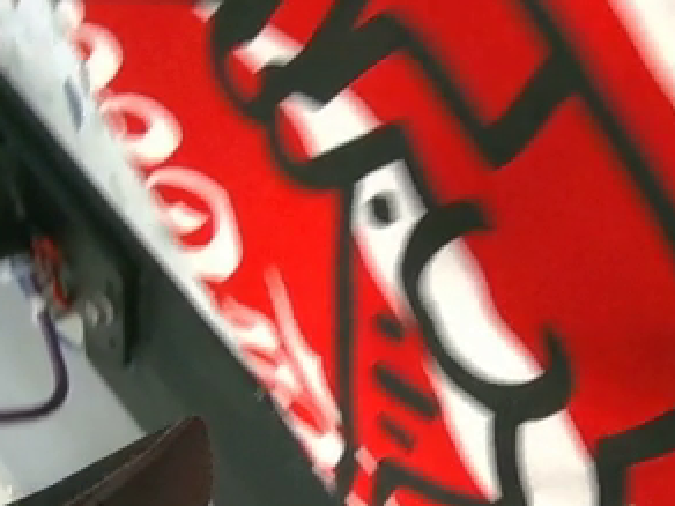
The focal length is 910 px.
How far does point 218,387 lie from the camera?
37.6 cm

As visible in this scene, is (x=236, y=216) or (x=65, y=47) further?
(x=65, y=47)

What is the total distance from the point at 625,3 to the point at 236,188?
114 millimetres

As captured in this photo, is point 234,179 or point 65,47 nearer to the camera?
point 234,179

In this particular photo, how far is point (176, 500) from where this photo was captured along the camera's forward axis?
0.442 ft

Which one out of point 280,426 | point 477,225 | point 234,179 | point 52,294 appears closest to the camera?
point 477,225

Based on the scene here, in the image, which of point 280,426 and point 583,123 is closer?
point 583,123

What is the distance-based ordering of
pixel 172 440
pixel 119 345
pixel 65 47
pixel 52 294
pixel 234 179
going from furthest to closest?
pixel 52 294, pixel 119 345, pixel 65 47, pixel 234 179, pixel 172 440

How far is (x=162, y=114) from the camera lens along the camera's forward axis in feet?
0.759

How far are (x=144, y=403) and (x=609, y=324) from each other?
1.128ft

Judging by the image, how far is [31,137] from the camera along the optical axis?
0.434 m

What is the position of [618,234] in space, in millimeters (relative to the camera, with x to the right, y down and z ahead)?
(45, -3, 144)

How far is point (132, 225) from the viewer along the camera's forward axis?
389 millimetres

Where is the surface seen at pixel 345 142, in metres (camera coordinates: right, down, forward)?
(0.002, -0.022, 0.185)

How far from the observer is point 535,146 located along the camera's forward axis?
14.9 cm

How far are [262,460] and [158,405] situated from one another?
94 millimetres

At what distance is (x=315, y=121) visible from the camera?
19.0 cm

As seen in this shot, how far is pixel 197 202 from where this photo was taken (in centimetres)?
23.6

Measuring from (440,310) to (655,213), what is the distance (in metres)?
0.055

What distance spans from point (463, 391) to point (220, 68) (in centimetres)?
8.8

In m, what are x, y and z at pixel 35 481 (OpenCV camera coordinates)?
(-0.243, 0.187, 0.767)

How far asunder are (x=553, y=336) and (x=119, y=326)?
0.959 feet

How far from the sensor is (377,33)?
0.167 m
